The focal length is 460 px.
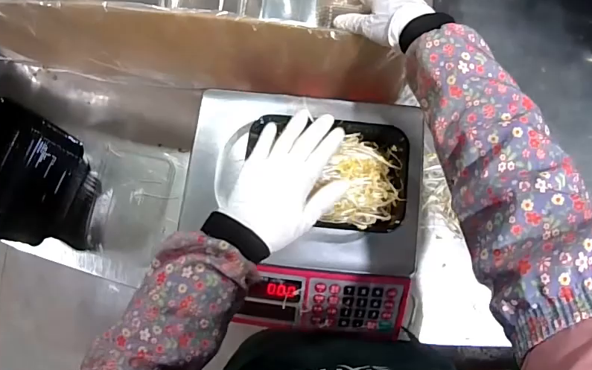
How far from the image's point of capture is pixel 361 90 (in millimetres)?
626

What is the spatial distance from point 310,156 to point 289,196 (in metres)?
0.06

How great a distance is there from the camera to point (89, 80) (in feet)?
2.41

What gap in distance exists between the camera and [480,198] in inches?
12.88

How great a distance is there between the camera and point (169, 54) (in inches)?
23.16

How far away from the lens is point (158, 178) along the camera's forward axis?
688mm

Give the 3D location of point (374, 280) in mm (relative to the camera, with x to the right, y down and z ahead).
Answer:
(99, 123, 569)

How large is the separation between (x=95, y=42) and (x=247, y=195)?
0.35 m

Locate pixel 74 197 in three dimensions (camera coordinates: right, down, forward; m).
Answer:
(-0.343, 0.030, 0.657)

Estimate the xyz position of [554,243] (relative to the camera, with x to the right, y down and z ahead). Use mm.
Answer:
(168, 44, 264)

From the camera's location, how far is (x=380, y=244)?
0.55 metres

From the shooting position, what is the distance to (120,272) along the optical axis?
2.151 ft

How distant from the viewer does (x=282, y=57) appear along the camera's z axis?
55.4 cm

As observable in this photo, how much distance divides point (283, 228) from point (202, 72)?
0.954 ft

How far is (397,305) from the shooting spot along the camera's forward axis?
1.897 ft
